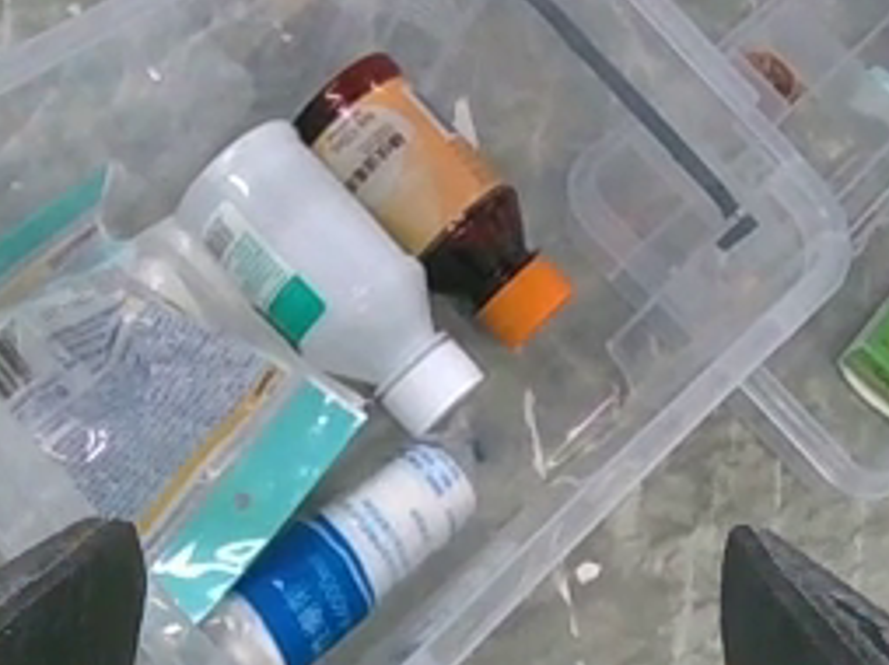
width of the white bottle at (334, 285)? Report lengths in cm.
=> 4.3 cm
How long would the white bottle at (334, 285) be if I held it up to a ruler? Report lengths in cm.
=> 9.9 cm
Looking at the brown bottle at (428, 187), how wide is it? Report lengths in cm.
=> 3.7 cm
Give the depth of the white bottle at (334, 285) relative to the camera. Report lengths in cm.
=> 39.9 cm
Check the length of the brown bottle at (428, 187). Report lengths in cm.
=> 10.0 cm
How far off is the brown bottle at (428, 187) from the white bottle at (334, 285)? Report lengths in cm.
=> 4.8 cm
